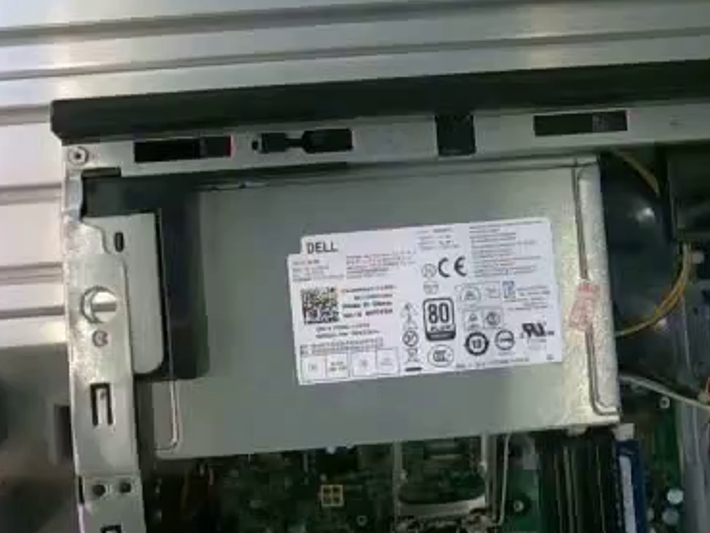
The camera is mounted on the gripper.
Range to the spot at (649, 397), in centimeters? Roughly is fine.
38 cm
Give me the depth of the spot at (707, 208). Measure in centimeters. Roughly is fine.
24 cm
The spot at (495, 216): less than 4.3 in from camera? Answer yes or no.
No
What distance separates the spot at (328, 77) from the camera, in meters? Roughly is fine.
0.39 m
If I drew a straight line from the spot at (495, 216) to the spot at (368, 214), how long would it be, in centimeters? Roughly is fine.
4 cm
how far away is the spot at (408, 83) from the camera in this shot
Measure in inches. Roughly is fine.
8 in
